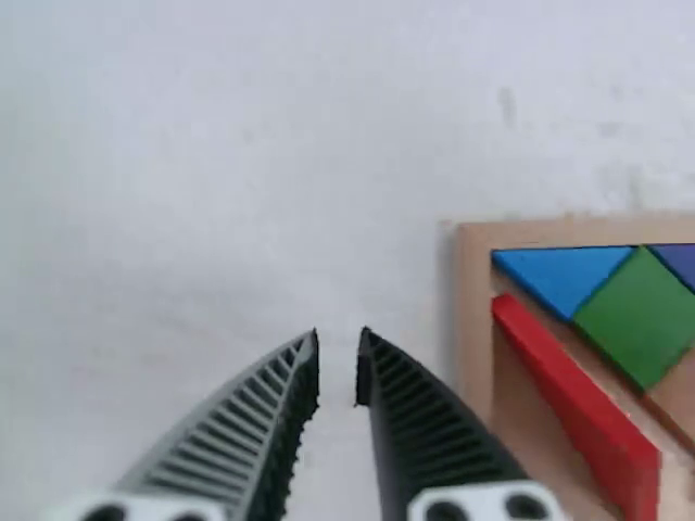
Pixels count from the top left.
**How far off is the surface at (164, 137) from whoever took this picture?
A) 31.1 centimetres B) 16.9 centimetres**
B

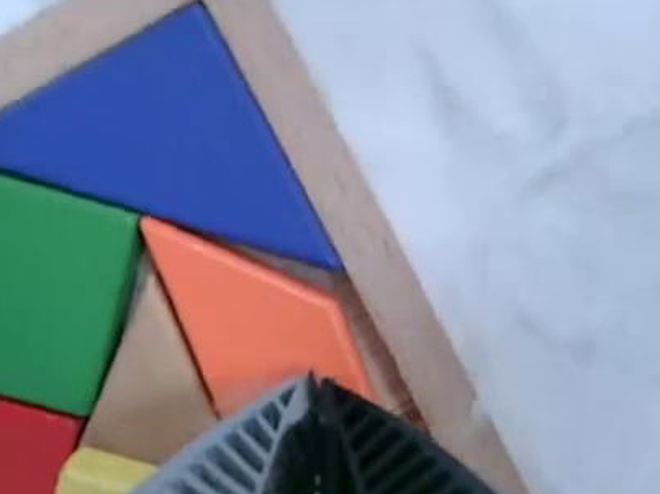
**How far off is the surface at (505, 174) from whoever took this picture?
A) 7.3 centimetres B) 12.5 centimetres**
B

